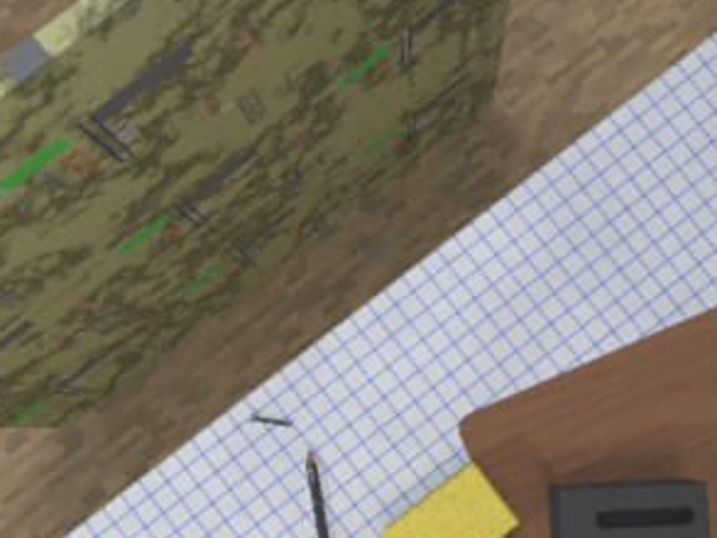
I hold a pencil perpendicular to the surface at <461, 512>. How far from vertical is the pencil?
0 deg.

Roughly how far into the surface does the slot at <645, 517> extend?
2 cm.

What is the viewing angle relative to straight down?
10 deg.

